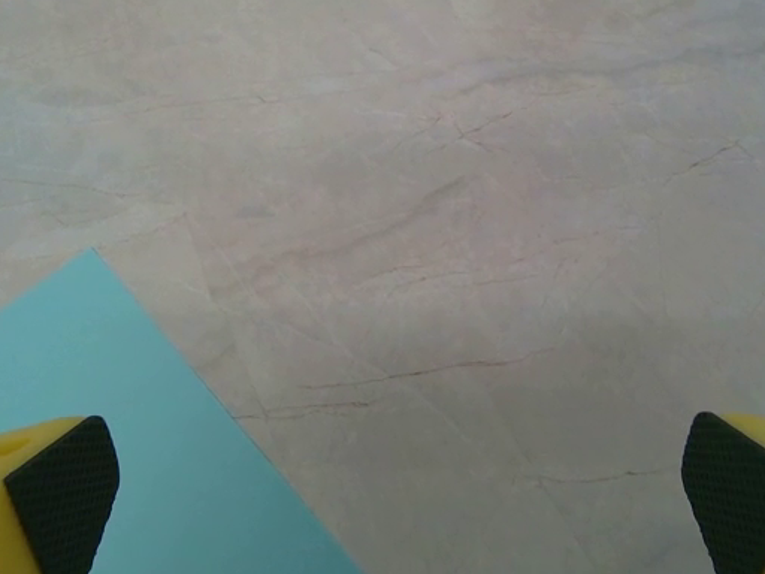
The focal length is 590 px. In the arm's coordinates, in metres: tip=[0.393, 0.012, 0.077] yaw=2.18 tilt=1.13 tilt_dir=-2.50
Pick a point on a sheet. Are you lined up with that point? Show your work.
Sheet: pixel (151, 410)
Spot straight below the gripper: (420, 534)
Gap right in the image ~ -0.078 m
Gap up in the image ~ 0.034 m
Image right, in the arm's axes = (cos(yaw), sin(yaw)) = (cos(2.18), sin(2.18)) = (-0.572, 0.820)
Image up, in the arm's axes = (-sin(yaw), cos(yaw)) = (-0.820, -0.572)
Move = gap right * image right + gap up * image up = -0.078 * (-0.572, 0.820) + 0.034 * (-0.820, -0.572) = (0.017, -0.083) m
Goal = tip + move = (0.393, 0.012) + (0.017, -0.083) = (0.410, -0.071) m
Length of the move = sqrt(0.017**2 + (-0.083)**2) = 0.085 m
Lined up (within 0.02 m)? 0.085 >= 0.02, so no
